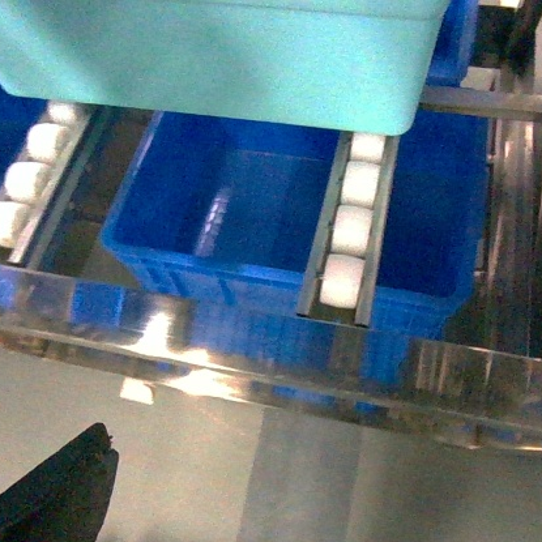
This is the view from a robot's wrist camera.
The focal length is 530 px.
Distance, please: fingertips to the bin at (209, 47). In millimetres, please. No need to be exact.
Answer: 273
